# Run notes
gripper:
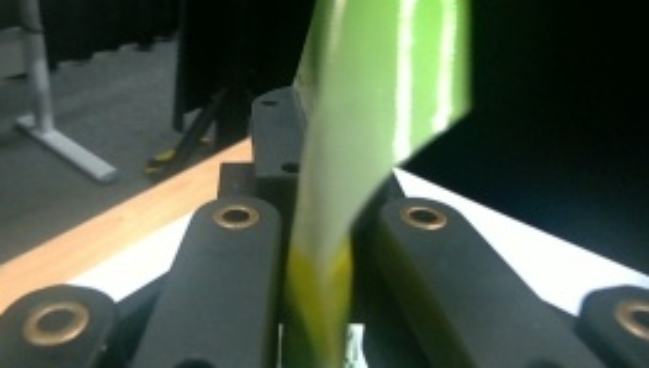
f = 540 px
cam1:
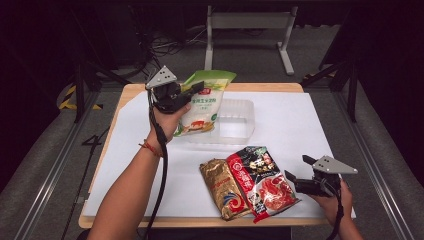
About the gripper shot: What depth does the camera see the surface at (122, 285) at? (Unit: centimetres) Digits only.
40.9
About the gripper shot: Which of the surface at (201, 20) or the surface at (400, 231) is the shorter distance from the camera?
surface at (400, 231)
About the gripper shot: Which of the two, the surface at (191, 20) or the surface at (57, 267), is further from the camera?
surface at (191, 20)
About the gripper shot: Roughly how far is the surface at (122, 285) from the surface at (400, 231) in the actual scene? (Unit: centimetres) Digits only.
38.1
